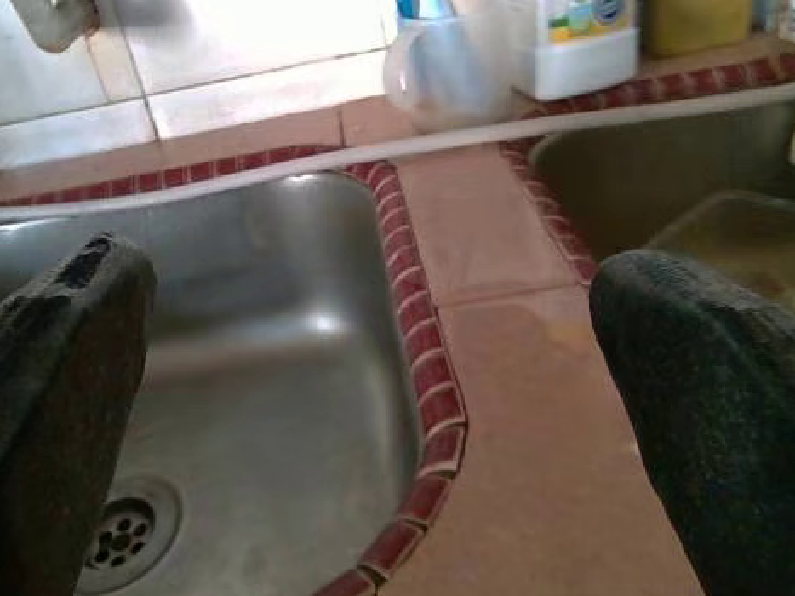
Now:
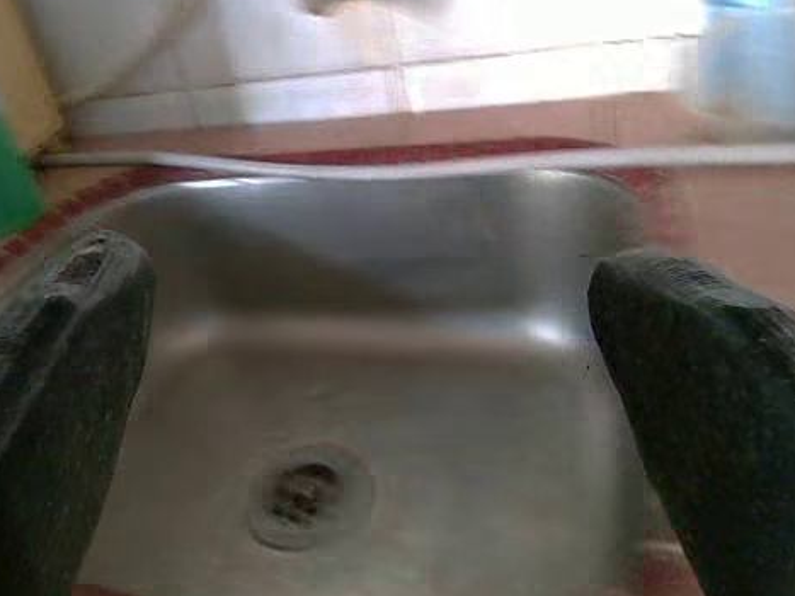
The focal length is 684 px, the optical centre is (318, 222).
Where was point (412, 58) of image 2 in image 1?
[156, 88]
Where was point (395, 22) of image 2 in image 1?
[134, 54]
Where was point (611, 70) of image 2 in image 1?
[339, 80]
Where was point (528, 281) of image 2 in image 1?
[298, 280]
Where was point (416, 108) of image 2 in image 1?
[168, 134]
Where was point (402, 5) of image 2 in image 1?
[138, 37]
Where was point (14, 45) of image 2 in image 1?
out of view
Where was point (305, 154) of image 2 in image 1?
[64, 192]
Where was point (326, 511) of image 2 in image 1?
[138, 544]
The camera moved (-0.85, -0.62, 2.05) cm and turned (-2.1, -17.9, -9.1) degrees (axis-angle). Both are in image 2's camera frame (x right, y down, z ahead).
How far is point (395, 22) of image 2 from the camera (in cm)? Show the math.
Same point in image 1: (134, 54)
Lens distortion: small
Without the rotation = (134, 54) rotated by (2.1, 17.9, 9.1) degrees = (381, 22)
Parallax in x = 381 − 395 = -14 px
Pixels from centre = 381 − 318 = 63 px
Depth = (focal length × move right − pixels from centre × move ahead) / parallax = (684 × (-0.85) − 63 × 2.05) / (-14) = (-581.4 − 129.15) / (-14) = -710.55 / (-14) = 50.8 cm
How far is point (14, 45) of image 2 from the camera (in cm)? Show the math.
Same point in image 1: out of view, so can't triangulate
Depth by eye ≈ 56.7 cm
